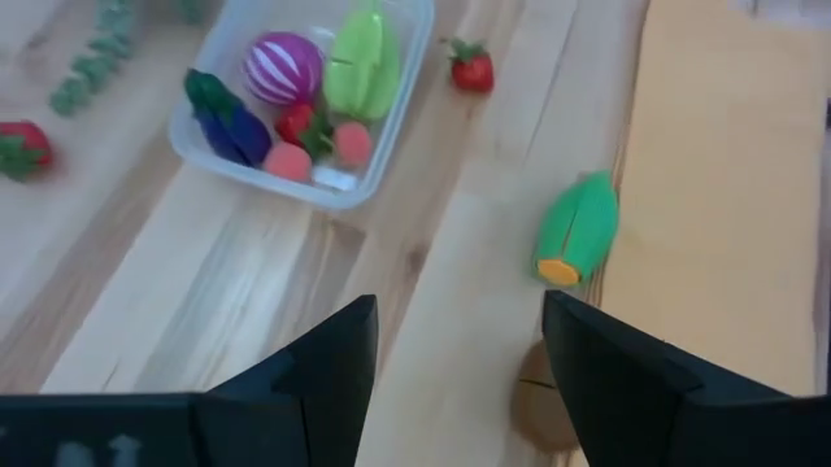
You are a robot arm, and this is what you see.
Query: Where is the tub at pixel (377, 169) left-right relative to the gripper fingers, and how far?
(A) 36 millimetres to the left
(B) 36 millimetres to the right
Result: (A) 36 millimetres to the left
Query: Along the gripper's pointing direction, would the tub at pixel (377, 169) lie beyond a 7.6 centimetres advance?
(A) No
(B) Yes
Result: (B) Yes
